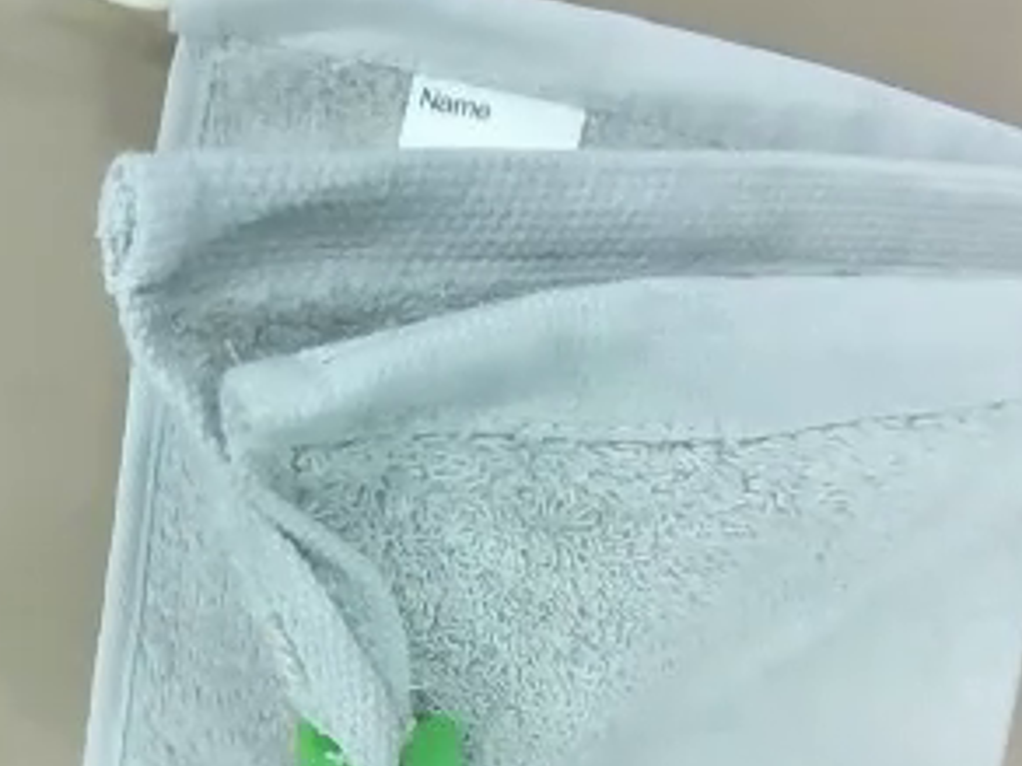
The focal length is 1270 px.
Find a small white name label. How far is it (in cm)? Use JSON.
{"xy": [491, 110], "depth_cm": 20.8}
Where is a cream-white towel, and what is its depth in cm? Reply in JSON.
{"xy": [694, 533], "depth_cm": 19.7}
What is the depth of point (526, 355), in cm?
18.9
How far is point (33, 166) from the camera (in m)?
0.226
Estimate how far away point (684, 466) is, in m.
0.194
